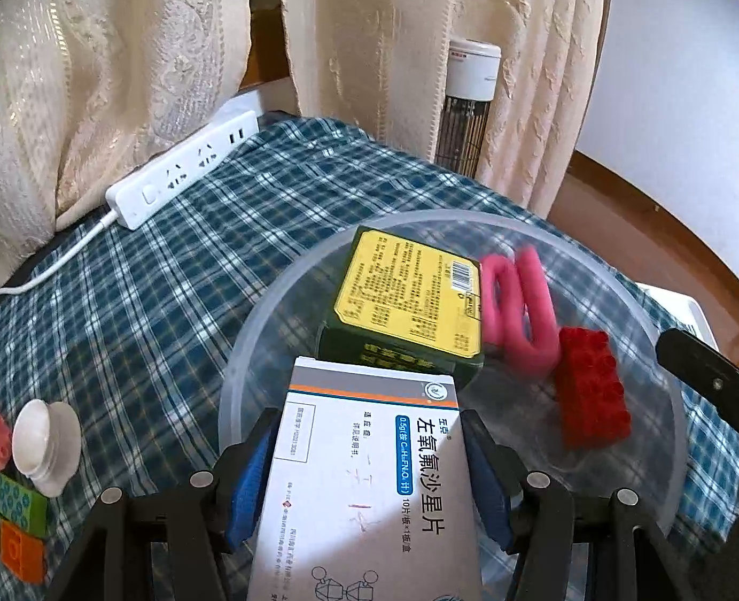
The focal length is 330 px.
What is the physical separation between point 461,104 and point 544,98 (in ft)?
2.058

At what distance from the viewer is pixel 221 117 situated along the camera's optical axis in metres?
0.294

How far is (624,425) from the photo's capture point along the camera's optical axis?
0.373 ft

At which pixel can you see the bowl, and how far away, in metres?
[593,297], 0.174 metres

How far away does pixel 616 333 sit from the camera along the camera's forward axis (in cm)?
16.1

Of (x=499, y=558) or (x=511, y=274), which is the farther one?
(x=511, y=274)

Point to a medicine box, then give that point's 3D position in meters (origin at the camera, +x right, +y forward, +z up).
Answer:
(368, 505), at (0.000, 0.081, -0.058)

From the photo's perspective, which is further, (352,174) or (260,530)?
(352,174)

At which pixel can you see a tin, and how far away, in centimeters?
(411, 297), 13.5 centimeters

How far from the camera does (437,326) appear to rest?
0.416ft

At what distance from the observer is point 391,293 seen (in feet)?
0.447

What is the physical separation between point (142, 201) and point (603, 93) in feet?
8.217

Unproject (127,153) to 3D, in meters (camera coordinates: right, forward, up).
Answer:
(-0.214, 0.214, 0.137)

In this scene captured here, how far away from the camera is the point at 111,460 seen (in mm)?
120

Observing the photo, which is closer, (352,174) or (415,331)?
(415,331)

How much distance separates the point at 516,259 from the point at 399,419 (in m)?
0.133

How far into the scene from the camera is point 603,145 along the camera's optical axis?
5.535ft

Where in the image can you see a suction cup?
(45, 446)

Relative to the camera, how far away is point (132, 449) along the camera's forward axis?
4.94 inches

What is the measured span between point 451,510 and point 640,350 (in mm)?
149

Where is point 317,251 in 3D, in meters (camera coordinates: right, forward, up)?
(-0.027, 0.165, 0.025)

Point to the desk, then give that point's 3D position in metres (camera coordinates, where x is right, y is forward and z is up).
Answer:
(154, 313), at (-0.140, 0.182, -0.005)

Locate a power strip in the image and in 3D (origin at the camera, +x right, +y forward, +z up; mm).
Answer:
(181, 171), at (-182, 266, 130)
